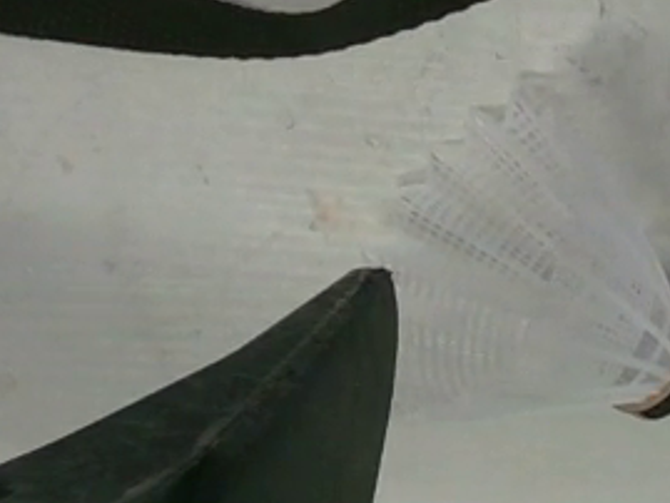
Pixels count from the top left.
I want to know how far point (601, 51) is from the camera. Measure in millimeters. 194 millimeters.
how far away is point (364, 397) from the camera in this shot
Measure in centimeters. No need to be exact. 13 centimeters.
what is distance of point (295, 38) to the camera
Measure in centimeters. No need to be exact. 21 centimeters.
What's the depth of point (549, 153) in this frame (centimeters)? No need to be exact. 21 centimeters.
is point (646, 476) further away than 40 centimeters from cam No.
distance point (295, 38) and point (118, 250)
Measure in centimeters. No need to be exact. 7 centimeters.
